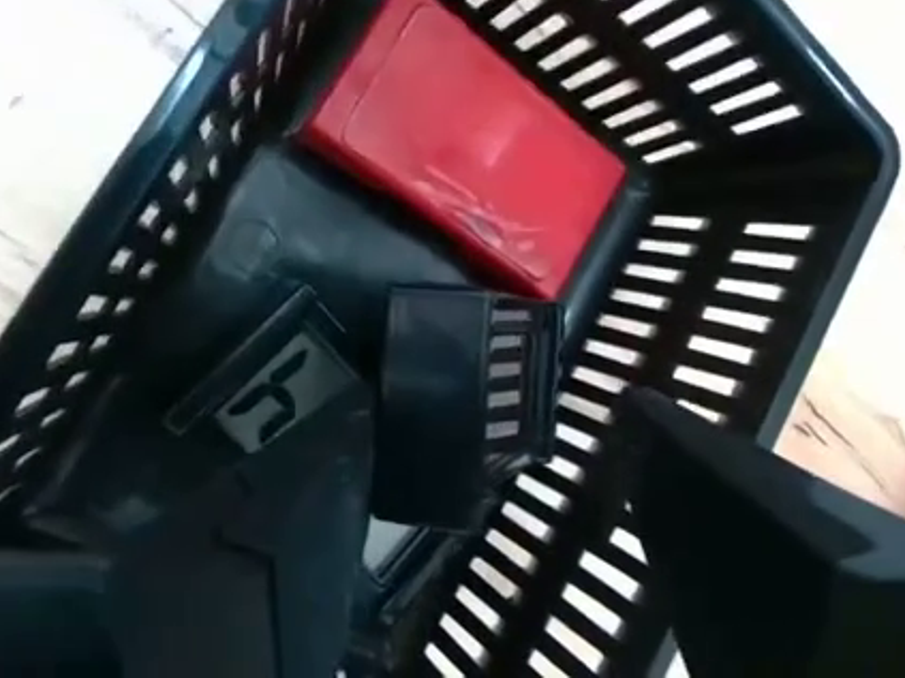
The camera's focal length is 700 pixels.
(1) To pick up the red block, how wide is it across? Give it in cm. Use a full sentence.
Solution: The width of the red block is 3.5cm.
